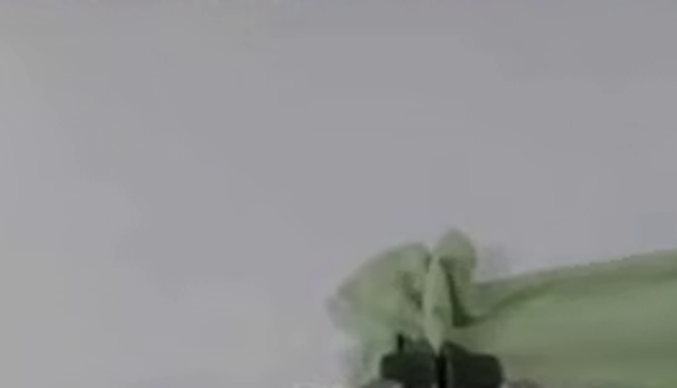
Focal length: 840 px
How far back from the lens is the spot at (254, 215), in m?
0.295
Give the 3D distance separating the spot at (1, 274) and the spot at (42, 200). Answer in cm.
3.8
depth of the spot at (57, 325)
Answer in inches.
10.2
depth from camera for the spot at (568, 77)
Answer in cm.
35.9
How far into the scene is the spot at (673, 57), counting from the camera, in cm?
36.9
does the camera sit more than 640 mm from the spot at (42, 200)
No.
